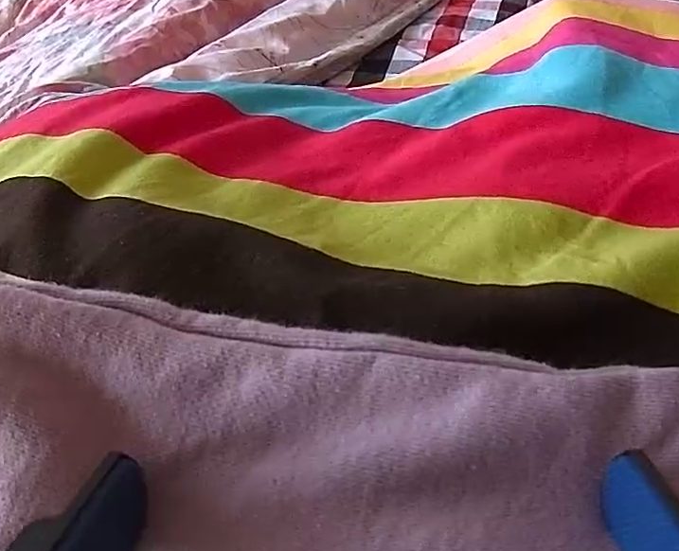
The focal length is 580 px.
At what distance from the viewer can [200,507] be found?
10.5 centimetres

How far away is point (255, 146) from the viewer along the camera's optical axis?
0.254 meters

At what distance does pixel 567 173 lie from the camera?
0.200 m

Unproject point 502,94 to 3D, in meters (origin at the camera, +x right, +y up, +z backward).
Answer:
(0.074, 0.085, -0.254)

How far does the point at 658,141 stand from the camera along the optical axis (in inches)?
8.31

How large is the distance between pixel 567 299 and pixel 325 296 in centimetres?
6.7

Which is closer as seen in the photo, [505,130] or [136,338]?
[136,338]

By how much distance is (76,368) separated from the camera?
123 mm

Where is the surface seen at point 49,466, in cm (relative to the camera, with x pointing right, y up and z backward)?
(-6.0, -3.8, -10.5)

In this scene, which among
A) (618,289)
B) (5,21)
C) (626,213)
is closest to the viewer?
(618,289)

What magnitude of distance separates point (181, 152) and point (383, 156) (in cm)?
8.4

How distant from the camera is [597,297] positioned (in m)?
0.151

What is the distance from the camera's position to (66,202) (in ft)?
0.640

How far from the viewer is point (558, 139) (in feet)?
0.700

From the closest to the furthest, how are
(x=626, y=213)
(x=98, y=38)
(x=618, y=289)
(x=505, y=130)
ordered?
(x=618, y=289) < (x=626, y=213) < (x=505, y=130) < (x=98, y=38)

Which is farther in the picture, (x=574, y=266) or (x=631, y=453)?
(x=574, y=266)

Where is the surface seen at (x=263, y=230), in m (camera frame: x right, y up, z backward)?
(-0.025, 0.015, -0.188)

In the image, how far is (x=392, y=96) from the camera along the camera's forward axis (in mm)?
325

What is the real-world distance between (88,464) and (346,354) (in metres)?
0.060

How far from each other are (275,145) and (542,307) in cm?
15.0

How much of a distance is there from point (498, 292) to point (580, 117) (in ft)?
0.363

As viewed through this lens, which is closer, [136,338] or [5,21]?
[136,338]

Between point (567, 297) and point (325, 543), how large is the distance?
0.312 ft
